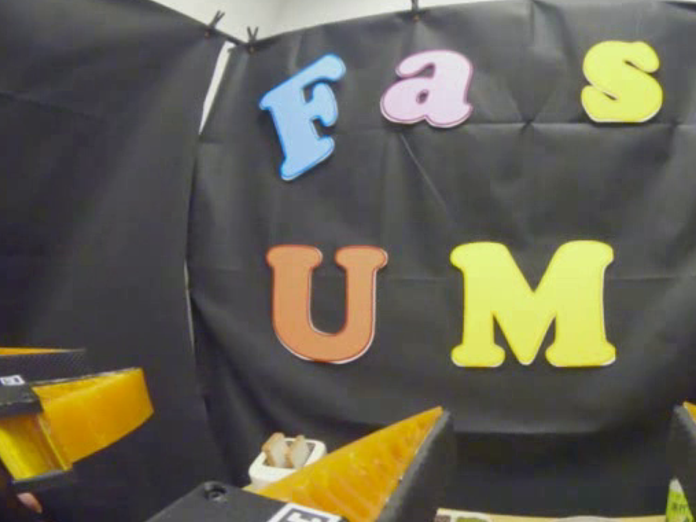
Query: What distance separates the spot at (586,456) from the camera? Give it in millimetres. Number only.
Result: 797
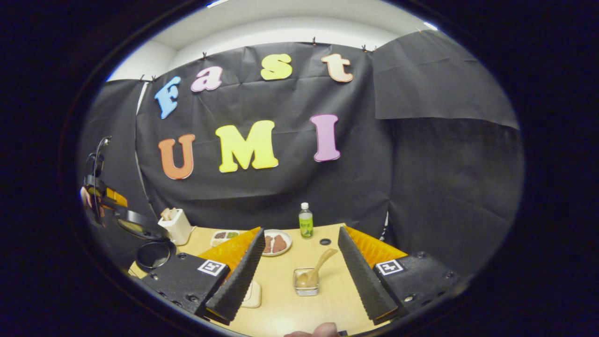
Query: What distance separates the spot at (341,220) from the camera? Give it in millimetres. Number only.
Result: 981
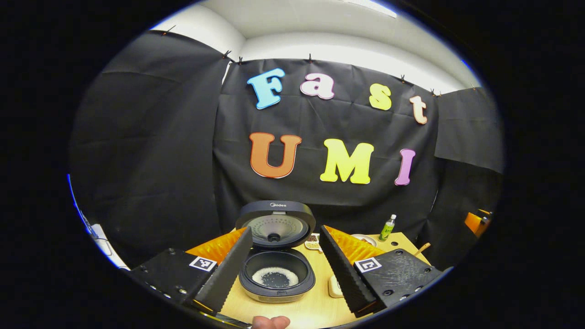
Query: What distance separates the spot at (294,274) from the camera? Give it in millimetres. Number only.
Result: 373
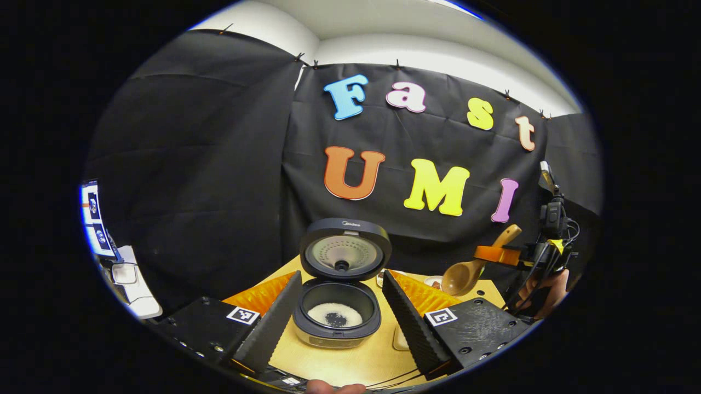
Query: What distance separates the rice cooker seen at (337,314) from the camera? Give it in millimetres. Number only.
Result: 402
